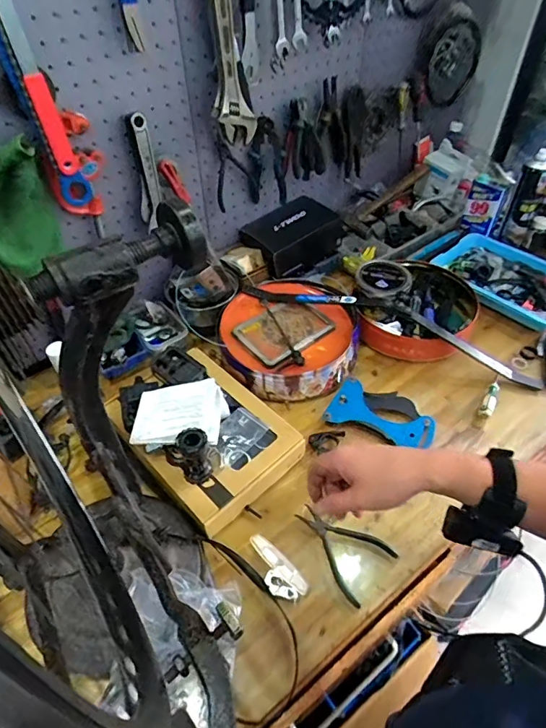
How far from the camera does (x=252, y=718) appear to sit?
56.7 cm

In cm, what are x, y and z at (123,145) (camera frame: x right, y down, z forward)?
(-26.9, -39.3, 80.9)

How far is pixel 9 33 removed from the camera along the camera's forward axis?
597 mm

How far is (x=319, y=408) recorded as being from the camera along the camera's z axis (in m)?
0.893

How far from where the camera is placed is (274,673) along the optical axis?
60.0 cm

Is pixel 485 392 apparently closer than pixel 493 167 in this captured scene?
Yes

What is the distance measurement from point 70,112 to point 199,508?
2.177 ft

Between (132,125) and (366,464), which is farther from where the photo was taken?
(132,125)

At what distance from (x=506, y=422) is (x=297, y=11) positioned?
85.6 cm

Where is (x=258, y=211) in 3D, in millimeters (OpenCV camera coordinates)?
(-36, -370, 1089)

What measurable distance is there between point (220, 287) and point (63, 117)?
409mm

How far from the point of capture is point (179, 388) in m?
0.780

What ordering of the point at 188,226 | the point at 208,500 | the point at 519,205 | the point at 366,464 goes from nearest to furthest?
the point at 188,226 < the point at 366,464 < the point at 208,500 < the point at 519,205

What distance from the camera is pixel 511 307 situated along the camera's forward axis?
1.069 meters

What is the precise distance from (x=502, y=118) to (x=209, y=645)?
4.426 ft

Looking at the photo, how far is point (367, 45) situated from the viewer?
0.956 meters

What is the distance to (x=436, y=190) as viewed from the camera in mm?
1278

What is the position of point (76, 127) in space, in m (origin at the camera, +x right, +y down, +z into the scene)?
(-0.315, -0.378, 0.720)

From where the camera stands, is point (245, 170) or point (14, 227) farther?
point (245, 170)

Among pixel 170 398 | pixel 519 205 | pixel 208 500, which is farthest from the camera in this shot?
pixel 519 205

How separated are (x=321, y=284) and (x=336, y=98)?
1.361 feet

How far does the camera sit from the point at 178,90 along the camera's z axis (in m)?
0.804

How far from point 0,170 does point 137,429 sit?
44.4 centimetres
